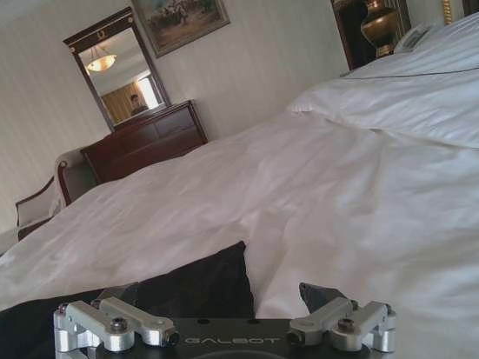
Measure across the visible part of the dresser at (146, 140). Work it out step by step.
Actual size ~ 115.5 cm
Edges: (88, 163), (199, 121)
Size in the image = sqrt((199 - 88)**2 + (163 - 121)**2) = 119 px
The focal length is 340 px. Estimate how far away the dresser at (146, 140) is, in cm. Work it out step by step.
Distance from the camera = focal length * actual size / size in the image = 340 * 115.5 / 119 = 330.0 cm
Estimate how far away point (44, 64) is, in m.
3.47
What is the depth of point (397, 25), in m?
2.09
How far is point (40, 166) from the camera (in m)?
3.81
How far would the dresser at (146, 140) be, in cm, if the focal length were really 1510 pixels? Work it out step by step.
Distance from the camera = focal length * actual size / size in the image = 1510 * 115.5 / 119 = 1465.6 cm
